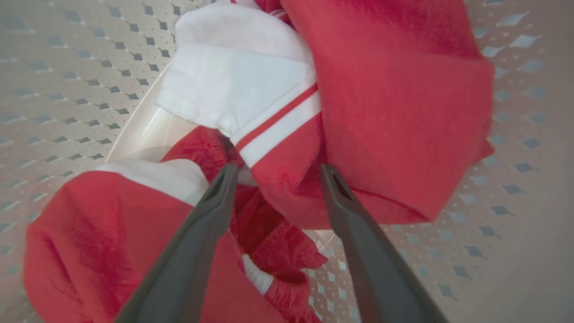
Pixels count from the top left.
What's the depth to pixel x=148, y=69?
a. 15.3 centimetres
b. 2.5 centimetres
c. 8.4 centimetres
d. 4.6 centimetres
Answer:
a
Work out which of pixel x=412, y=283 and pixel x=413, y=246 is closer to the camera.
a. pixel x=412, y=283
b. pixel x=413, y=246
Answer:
a
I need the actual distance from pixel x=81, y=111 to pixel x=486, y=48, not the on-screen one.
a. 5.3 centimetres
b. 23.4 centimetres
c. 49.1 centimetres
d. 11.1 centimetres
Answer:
b
